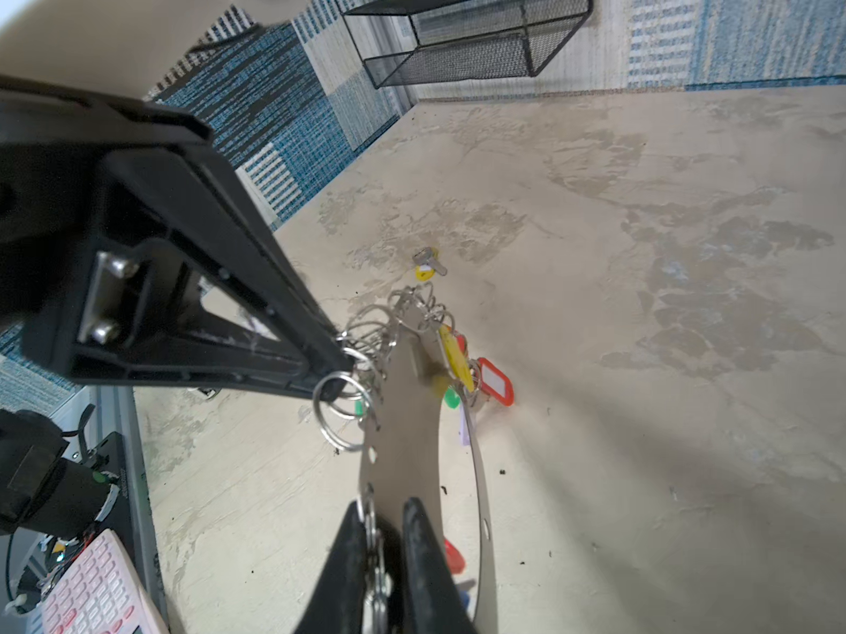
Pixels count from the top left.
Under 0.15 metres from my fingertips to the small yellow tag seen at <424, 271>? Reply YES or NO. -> NO
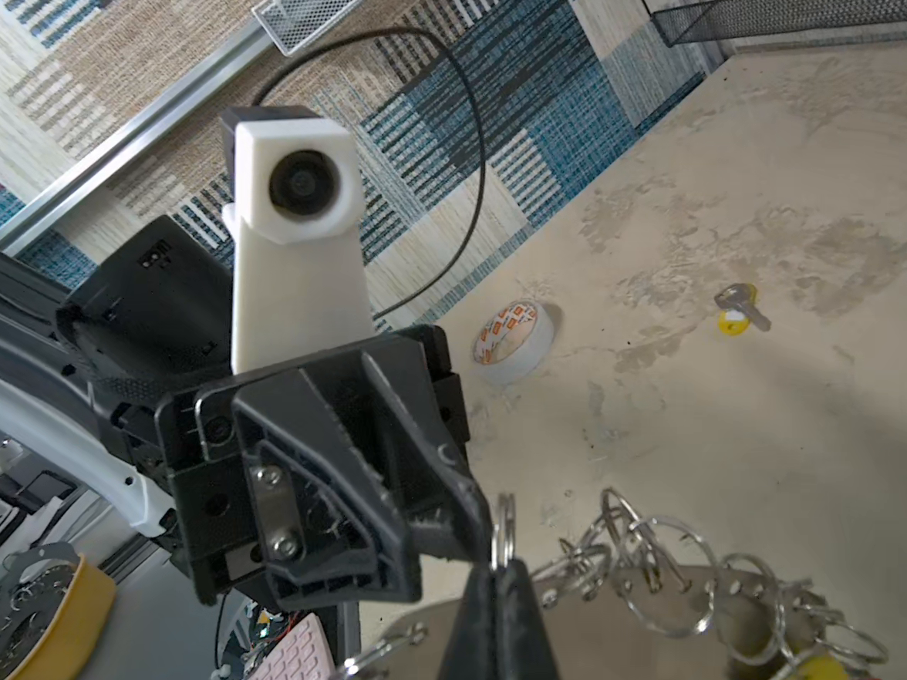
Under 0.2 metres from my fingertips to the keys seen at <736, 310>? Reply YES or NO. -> NO
